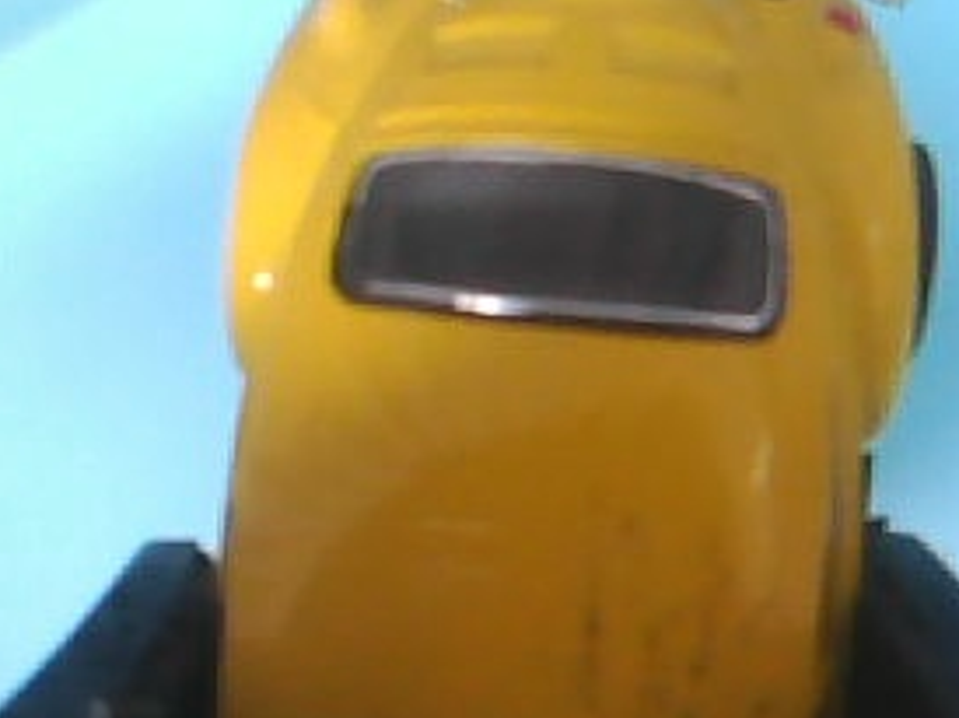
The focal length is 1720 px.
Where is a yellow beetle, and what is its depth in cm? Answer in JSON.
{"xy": [586, 208], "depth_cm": 9.9}
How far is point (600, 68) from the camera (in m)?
0.105
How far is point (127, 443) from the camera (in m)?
0.247
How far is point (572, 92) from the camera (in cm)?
10.3
